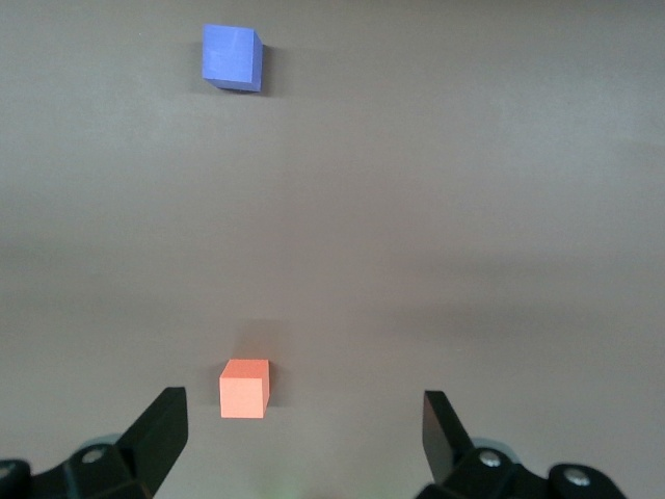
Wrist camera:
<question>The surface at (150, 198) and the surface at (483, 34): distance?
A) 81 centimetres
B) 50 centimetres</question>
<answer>B</answer>
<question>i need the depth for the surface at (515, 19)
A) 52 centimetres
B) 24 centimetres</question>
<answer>A</answer>
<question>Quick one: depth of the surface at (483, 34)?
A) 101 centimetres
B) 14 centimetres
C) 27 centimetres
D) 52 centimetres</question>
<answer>D</answer>
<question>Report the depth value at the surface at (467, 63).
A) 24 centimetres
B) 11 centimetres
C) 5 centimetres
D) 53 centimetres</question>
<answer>D</answer>
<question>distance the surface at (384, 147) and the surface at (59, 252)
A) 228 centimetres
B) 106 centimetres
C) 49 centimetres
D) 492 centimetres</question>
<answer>C</answer>
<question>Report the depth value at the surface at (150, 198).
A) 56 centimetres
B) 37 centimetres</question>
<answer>A</answer>
